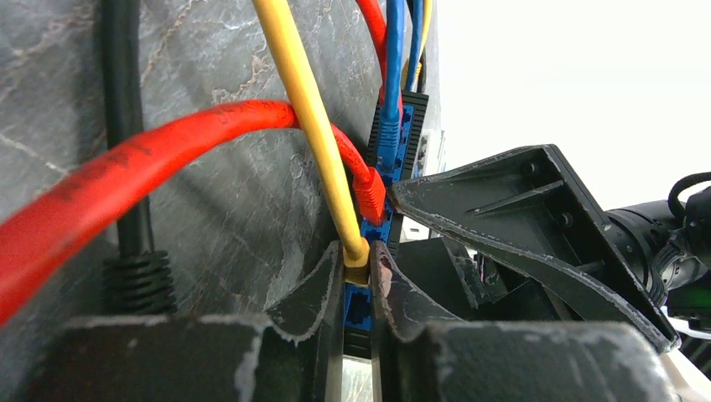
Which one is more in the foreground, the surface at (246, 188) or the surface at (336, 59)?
The surface at (246, 188).

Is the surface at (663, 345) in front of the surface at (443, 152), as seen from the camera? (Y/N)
Y.

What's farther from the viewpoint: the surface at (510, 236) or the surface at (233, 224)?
The surface at (510, 236).

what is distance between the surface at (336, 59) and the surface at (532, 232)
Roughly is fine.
0.13 metres.

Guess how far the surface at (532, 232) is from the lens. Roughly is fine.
0.17 metres.

